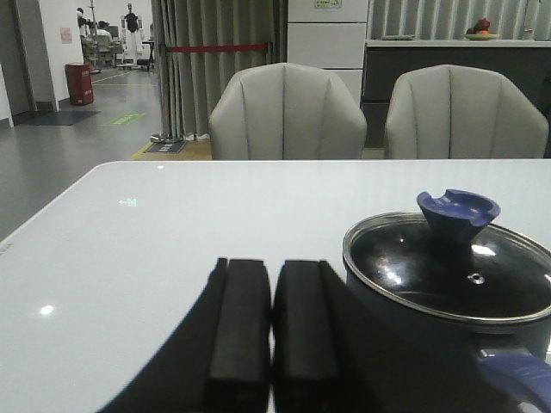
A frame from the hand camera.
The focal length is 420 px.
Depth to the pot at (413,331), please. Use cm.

29.3

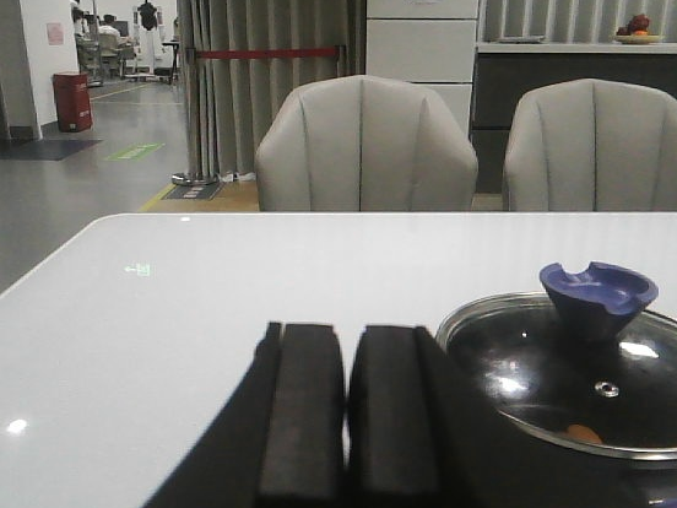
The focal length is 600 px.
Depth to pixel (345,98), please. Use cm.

135.7

